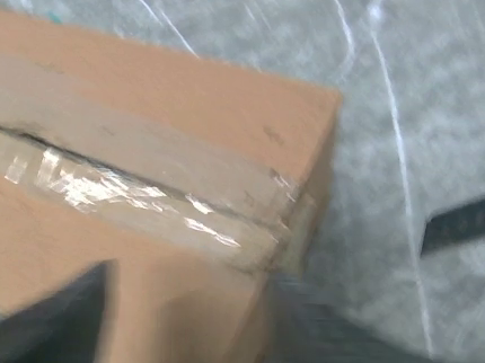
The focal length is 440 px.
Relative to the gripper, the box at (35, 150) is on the left.
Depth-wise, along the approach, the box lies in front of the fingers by 9.2 centimetres.
